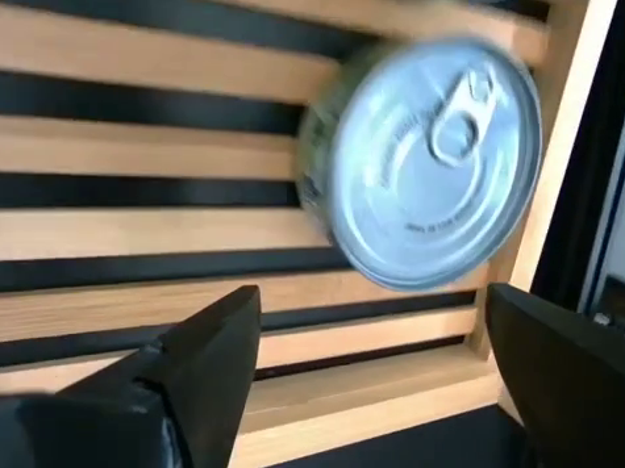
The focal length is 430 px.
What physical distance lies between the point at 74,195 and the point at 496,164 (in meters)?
0.140

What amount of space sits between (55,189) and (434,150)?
0.386 feet

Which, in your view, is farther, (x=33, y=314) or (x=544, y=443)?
(x=33, y=314)

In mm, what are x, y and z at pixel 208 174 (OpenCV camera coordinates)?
(-34, -20, 143)

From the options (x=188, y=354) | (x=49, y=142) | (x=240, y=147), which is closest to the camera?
(x=188, y=354)

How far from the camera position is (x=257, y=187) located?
15.5 cm

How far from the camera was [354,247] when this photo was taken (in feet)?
0.450

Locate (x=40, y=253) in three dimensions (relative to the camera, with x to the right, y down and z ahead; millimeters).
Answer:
(-82, 6, 131)

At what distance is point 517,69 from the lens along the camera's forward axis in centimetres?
14.1

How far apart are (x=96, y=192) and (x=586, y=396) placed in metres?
0.135

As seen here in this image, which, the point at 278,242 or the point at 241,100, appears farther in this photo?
the point at 278,242

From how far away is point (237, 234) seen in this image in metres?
0.155

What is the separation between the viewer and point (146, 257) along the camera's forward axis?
149 mm

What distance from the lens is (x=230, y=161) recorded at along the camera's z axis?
0.473 ft

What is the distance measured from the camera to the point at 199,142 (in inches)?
5.44

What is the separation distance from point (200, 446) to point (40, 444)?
38 millimetres

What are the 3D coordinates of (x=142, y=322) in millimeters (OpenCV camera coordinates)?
(-60, 31, 153)

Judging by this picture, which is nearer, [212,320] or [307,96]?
[212,320]

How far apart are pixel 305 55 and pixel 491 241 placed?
0.096 metres

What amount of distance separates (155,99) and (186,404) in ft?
0.319

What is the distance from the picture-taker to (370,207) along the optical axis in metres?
0.135

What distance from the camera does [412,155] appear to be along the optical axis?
0.136m

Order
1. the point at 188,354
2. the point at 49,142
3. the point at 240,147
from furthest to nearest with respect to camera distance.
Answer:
the point at 240,147
the point at 49,142
the point at 188,354
